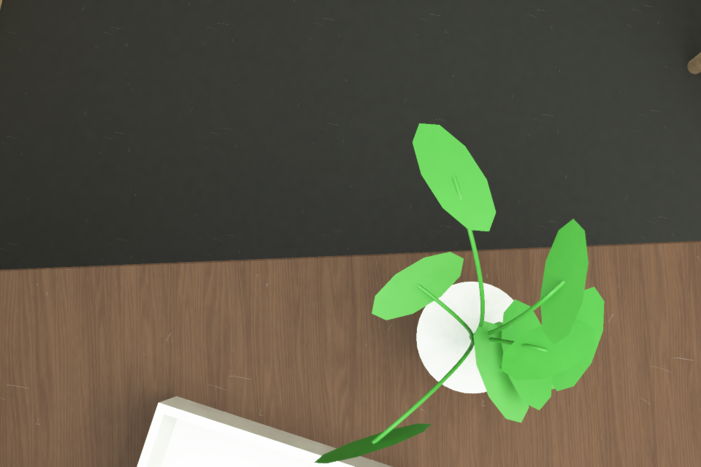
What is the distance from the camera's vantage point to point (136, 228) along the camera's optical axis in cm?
203.8

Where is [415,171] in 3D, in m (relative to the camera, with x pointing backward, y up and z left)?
(-2.045, 0.113, -0.120)

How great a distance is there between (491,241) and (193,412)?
37.84 inches

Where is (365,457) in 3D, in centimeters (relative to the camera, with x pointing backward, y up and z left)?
(-129.0, -26.0, -1.7)

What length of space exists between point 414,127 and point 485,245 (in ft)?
0.835

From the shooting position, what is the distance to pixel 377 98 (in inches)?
81.00

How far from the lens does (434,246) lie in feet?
6.669

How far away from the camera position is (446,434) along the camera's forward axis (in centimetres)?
129.3

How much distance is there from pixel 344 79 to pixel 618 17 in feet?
1.717

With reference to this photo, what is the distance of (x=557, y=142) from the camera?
80.65 inches

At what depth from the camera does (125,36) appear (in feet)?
6.791

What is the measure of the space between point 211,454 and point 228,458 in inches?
0.82

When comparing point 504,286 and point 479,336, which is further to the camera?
point 504,286

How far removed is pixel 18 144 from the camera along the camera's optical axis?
2.053m

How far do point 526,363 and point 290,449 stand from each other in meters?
0.305

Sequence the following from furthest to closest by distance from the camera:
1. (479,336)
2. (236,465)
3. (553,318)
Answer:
(236,465), (479,336), (553,318)

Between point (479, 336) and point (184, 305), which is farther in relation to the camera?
point (184, 305)

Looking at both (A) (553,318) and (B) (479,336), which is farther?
(B) (479,336)

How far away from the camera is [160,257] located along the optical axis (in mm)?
2033

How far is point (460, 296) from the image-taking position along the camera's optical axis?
3.935 feet

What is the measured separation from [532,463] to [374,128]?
2.976ft

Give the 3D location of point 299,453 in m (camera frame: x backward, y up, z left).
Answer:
(-1.173, -0.232, 0.054)

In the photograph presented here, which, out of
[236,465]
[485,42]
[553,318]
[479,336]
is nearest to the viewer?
[553,318]
